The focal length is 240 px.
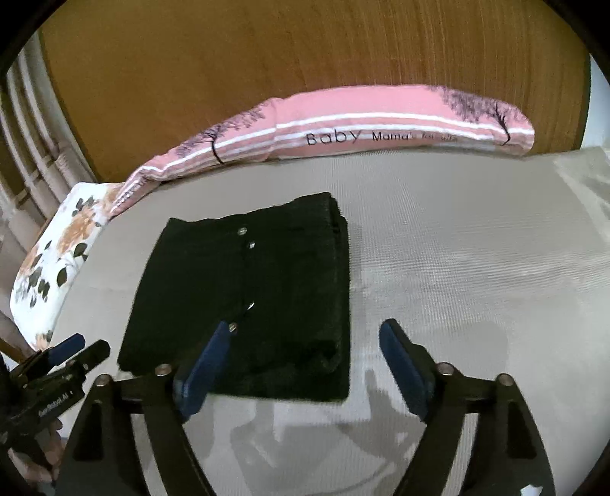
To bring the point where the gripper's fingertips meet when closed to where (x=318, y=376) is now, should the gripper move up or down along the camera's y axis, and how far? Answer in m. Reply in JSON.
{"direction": "down", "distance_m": 0.050}

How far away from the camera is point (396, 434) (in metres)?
0.139

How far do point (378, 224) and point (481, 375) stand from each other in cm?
20.7

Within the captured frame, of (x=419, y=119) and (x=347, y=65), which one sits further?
(x=347, y=65)

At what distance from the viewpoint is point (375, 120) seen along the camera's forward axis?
0.336 meters

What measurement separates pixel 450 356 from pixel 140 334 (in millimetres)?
321

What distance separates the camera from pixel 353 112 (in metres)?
0.342

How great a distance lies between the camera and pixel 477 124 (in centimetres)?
29.1

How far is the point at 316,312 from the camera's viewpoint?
0.558 feet

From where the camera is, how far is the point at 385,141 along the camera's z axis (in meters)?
0.356

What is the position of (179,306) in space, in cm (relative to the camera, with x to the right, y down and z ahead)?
(-13.7, 5.4, 23.2)

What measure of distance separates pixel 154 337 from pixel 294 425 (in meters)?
0.170

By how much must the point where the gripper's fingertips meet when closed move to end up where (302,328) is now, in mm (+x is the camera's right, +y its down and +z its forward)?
(-1, 14, 38)

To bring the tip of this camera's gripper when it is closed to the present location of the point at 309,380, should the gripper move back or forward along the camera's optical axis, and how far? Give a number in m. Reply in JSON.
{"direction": "forward", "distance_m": 0.031}

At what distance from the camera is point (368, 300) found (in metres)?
0.221

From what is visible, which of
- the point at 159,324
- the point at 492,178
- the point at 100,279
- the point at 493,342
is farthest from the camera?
the point at 100,279

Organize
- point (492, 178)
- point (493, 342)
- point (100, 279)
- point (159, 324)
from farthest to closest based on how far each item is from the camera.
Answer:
point (100, 279)
point (492, 178)
point (159, 324)
point (493, 342)

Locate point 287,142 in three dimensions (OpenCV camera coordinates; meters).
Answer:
(-0.027, -0.207, 0.385)

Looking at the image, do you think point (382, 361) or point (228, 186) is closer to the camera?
point (382, 361)

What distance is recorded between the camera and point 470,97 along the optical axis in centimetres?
30.2

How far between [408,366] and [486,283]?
0.635 feet

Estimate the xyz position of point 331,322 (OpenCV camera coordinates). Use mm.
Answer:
(20, 45, 159)

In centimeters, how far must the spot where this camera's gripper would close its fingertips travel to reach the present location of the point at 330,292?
5.3

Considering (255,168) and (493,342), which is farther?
(255,168)

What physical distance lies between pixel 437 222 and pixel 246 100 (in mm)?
535

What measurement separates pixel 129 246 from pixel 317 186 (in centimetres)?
39.6

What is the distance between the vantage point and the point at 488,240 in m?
0.222
